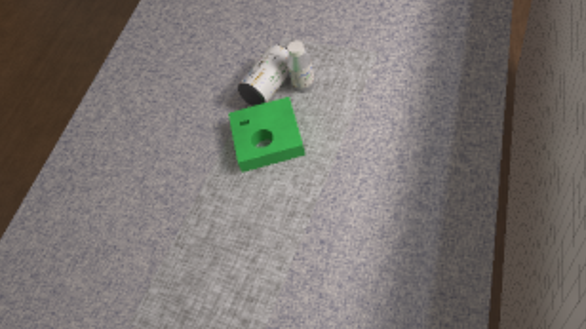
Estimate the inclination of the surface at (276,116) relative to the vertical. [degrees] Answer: 90°.
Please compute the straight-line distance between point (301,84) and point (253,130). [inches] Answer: 5.6 in.
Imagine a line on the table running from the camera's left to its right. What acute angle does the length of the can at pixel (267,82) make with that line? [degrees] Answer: 58°.
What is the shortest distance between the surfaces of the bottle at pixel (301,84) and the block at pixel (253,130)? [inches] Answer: 1.5 in.
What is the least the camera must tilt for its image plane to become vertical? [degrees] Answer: 54°.
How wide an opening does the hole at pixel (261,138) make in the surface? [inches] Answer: 1.7 in.
